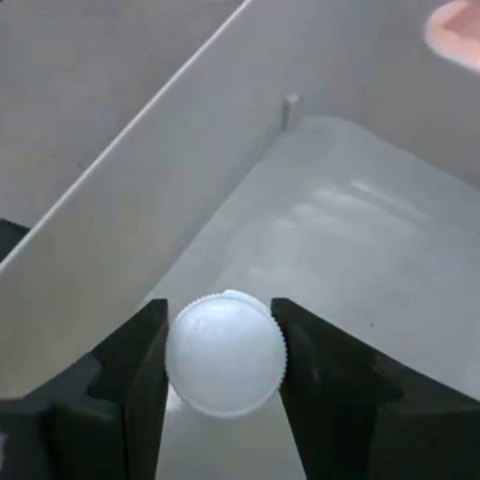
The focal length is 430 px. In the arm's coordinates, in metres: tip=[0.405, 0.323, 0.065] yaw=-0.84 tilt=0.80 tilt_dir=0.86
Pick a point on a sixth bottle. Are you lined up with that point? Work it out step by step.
Sixth bottle: pixel (224, 354)
Spot straight below the gripper: (225, 319)
Gap right in the picture ~ 0.000 m
Gap up in the picture ~ -0.012 m
Picture right, in the arm's axes = (cos(yaw), sin(yaw)) = (cos(-0.84), sin(-0.84)) = (0.667, -0.745)
Picture up, in the arm's axes = (-sin(yaw), cos(yaw)) = (0.745, 0.667)
Move = gap right * picture right + gap up * picture up = 0.000 * (0.667, -0.745) + (-0.012) * (0.745, 0.667) = (-0.009, -0.008) m
Goal = tip + move = (0.405, 0.323) + (-0.009, -0.008) = (0.396, 0.315) m
Distance to move = sqrt((-0.009)**2 + (-0.008)**2) = 0.012 m
Lined up (within 0.02 m)? 0.012 < 0.02, so yes
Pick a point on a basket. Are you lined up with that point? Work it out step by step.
Basket: pixel (398, 268)
Spot straight below the gripper: (225, 319)
Gap right in the picture ~ 0.064 m
Gap up in the picture ~ 0.033 m
Picture right, in the arm's axes = (cos(yaw), sin(yaw)) = (cos(-0.84), sin(-0.84)) = (0.667, -0.745)
Picture up, in the arm's axes = (-sin(yaw), cos(yaw)) = (0.745, 0.667)
Move = gap right * picture right + gap up * picture up = 0.064 * (0.667, -0.745) + 0.033 * (0.745, 0.667) = (0.067, -0.026) m
Goal = tip + move = (0.405, 0.323) + (0.067, -0.026) = (0.472, 0.297) m
Distance to move = sqrt(0.067**2 + (-0.026)**2) = 0.072 m
Lined up (within 0.02 m)? 0.072 >= 0.02, so no
